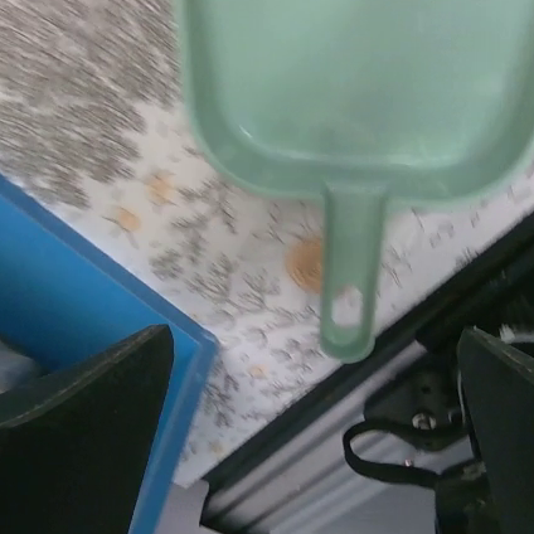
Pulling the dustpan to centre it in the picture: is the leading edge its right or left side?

left

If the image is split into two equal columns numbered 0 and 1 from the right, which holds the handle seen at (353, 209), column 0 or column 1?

column 0

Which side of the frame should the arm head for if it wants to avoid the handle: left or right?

left

